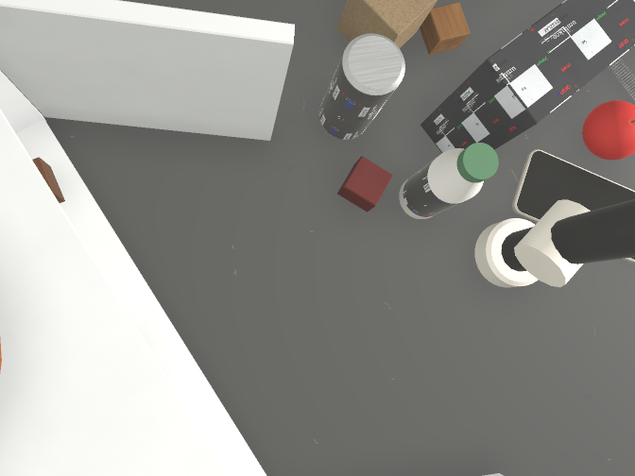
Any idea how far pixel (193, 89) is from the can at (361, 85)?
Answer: 134 mm
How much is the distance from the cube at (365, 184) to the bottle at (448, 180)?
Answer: 98 mm
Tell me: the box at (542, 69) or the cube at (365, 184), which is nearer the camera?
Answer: The box
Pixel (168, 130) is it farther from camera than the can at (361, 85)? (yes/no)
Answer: Yes
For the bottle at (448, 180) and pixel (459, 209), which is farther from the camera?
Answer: Pixel (459, 209)
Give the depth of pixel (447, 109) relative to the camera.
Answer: 554 mm
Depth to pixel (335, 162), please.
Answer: 601 mm
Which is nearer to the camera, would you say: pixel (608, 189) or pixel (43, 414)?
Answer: Pixel (43, 414)
